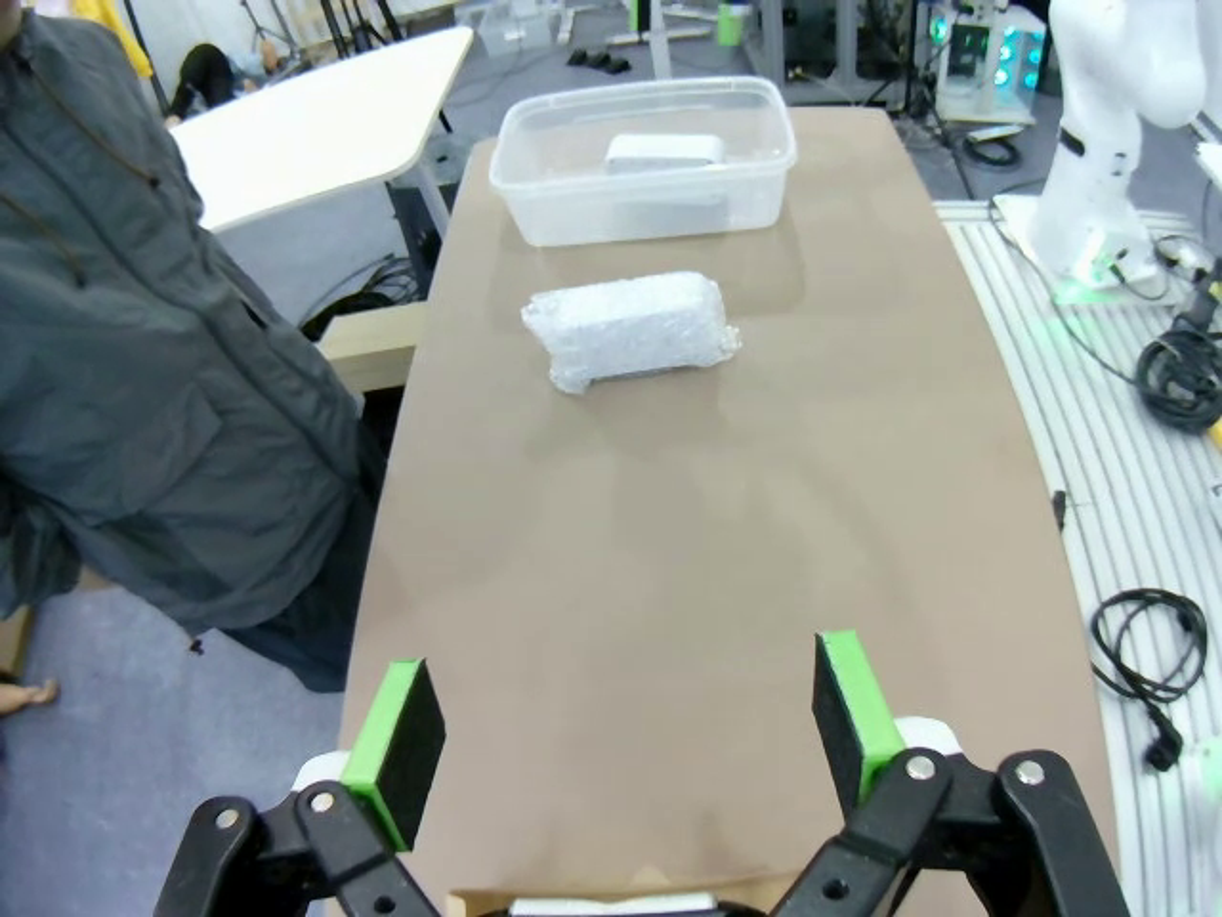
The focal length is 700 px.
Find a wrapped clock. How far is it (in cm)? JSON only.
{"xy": [631, 325], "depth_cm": 59.0}
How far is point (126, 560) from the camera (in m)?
0.51
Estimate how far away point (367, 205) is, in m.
2.52
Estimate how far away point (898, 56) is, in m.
2.50
